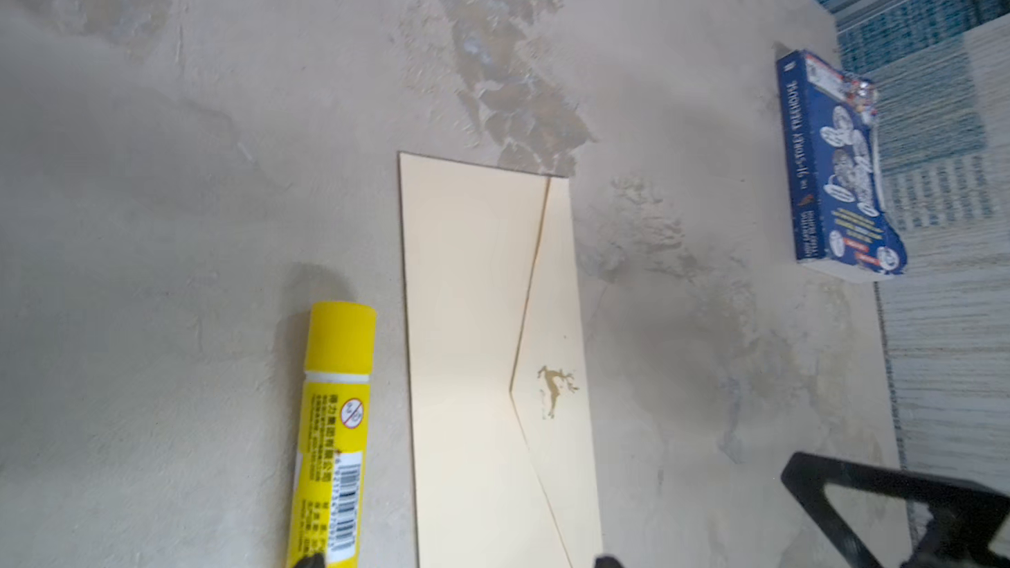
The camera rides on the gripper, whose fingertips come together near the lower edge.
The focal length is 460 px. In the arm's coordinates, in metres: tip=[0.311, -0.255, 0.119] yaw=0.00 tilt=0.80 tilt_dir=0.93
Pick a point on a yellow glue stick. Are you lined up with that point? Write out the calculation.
Yellow glue stick: pixel (331, 442)
Going straight down, the gripper lands at: (329, 452)
Gap right in the picture ≈ 0.001 m
Gap up in the picture ≈ 0.003 m
Picture right, in the arm's axes = (cos(yaw), sin(yaw)) = (cos(0.00), sin(0.00)) = (1.000, 0.000)
Picture up, in the arm's axes = (-sin(yaw), cos(yaw)) = (0.000, 1.000)
Move = gap right · picture right + gap up · picture up = 0.001 · (1.000, 0.000) + 0.003 · (0.000, 1.000) = (0.001, 0.003) m
New position = tip + move = (0.311, -0.255) + (0.001, 0.003) = (0.312, -0.252) m
Distance to move = √(0.001² + 0.003²) = 0.003 m
Lined up (within 0.02 m)? 0.003 < 0.02, so yes
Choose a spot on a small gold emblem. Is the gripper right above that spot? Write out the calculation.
Small gold emblem: pixel (556, 386)
Going straight down, the gripper lands at: (329, 452)
Gap right in the picture ≈ 0.130 m
Gap up in the picture ≈ 0.013 m
Picture right, in the arm's axes = (cos(yaw), sin(yaw)) = (cos(0.00), sin(0.00)) = (1.000, 0.000)
Picture up, in the arm's axes = (-sin(yaw), cos(yaw)) = (0.000, 1.000)
Move = gap right · picture right + gap up · picture up = 0.130 · (1.000, 0.000) + 0.013 · (0.000, 1.000) = (0.130, 0.013) m
New position = tip + move = (0.311, -0.255) + (0.130, 0.013) = (0.441, -0.242) m
Distance to move = √(0.130² + 0.013²) = 0.131 m
Lined up (within 0.02 m)? 0.131 ≥ 0.02, so no
